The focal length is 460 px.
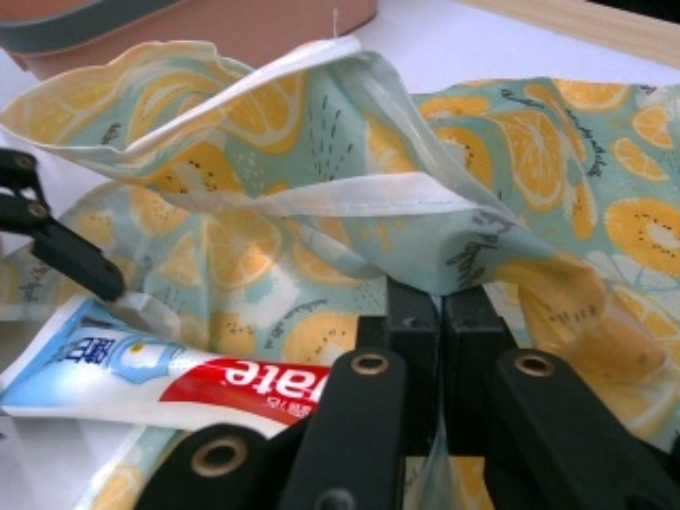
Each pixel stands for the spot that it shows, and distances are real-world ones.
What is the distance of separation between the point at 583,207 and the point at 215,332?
0.604 feet

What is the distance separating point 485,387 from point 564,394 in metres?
0.016

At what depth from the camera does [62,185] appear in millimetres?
314

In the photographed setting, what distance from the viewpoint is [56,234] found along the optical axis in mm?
213

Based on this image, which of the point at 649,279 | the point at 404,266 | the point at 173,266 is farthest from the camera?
the point at 173,266

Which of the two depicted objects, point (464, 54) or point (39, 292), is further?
point (464, 54)

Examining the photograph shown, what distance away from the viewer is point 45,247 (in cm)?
21.1

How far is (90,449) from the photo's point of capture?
19.5cm

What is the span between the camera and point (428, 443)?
0.079 m

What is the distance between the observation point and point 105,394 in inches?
7.19

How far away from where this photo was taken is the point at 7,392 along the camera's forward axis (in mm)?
191

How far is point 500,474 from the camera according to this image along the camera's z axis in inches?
2.65

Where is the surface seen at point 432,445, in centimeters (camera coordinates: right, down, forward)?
(1.6, 3.3, 8.0)

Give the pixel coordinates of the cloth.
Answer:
[521,192]

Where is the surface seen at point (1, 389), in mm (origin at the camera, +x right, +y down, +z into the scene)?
(-133, 53, 192)

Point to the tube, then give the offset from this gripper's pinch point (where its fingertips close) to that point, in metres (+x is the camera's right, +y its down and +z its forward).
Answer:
(173, 377), offset (-0.080, 0.040, 0.068)

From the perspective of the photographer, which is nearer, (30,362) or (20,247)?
(30,362)

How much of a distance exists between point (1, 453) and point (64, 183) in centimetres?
17.5

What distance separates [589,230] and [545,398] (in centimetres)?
18.0
